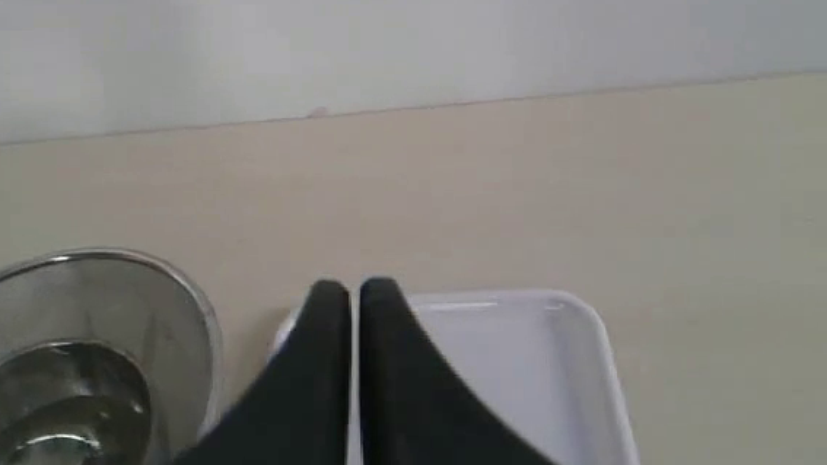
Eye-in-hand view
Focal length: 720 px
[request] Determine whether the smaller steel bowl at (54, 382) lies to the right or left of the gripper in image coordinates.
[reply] Left
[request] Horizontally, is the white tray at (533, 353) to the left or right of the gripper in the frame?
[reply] Right
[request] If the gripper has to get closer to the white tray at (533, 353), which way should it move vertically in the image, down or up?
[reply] Down
